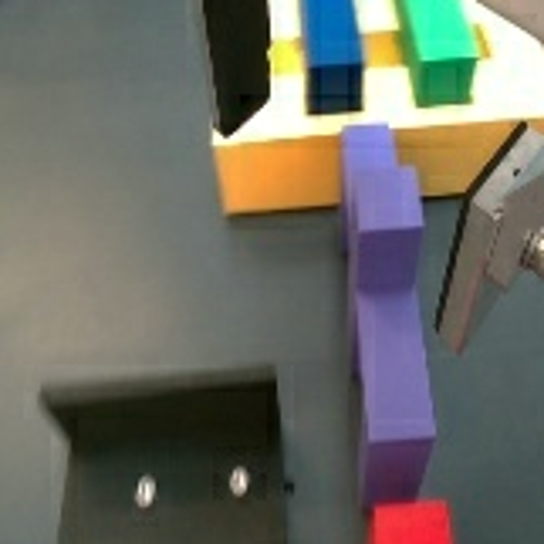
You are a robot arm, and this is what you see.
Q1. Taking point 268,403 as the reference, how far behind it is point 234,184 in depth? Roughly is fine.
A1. 81 mm.

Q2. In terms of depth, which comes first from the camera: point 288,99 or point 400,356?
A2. Point 400,356.

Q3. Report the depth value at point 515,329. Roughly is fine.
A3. 322 mm.

